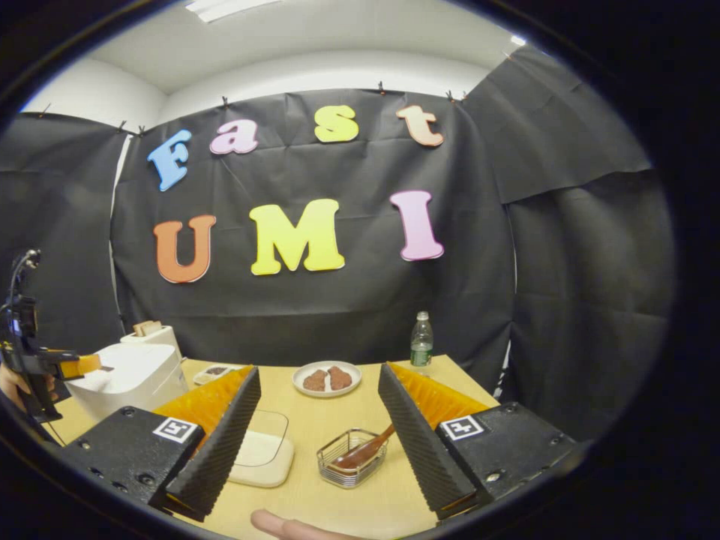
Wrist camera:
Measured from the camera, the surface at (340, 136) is 93.7 cm away.
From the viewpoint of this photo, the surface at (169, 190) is 78.6 cm away.
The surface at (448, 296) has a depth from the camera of 92.2 cm.
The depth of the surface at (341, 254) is 90.8 cm.
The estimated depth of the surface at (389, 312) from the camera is 90.8 cm.
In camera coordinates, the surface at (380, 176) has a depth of 92.5 cm.
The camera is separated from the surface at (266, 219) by 88.7 cm.
